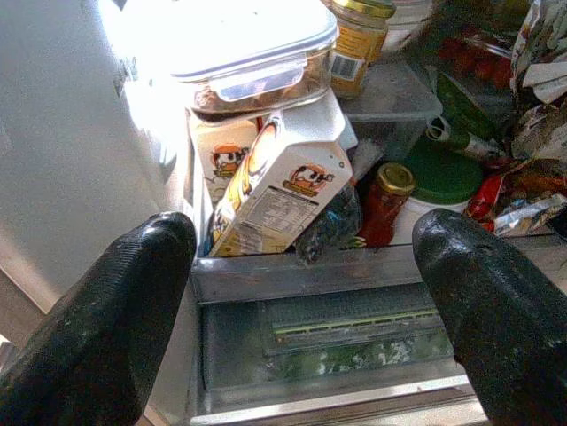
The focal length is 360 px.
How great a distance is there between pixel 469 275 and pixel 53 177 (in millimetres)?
144

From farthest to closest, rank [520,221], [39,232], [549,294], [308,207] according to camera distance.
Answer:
[520,221], [308,207], [39,232], [549,294]

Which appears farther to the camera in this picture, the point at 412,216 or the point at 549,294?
the point at 412,216

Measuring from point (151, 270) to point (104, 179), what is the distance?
126mm

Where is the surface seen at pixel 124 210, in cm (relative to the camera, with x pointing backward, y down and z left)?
(-20.6, -0.1, 9.1)

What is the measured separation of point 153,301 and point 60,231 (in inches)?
3.68

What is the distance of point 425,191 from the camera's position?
1.205 feet

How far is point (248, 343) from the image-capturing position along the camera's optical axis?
0.437m

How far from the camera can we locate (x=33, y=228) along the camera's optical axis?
0.418ft

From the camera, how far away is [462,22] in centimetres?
39.6

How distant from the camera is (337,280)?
17.66 inches

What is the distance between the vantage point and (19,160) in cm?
11.9

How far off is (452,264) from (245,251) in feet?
0.999

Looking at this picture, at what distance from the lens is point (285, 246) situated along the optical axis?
0.376 m

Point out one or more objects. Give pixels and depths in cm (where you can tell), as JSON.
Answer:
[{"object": "gold lid", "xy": [396, 177], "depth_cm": 34.9}, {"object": "milk carton", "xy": [279, 186], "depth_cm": 31.1}, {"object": "clear lidded box", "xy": [252, 54]}]

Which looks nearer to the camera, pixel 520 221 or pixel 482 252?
pixel 482 252

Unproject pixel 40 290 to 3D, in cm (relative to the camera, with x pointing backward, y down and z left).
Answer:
(-13.8, 3.0, 9.3)

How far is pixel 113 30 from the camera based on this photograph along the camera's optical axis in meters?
0.196
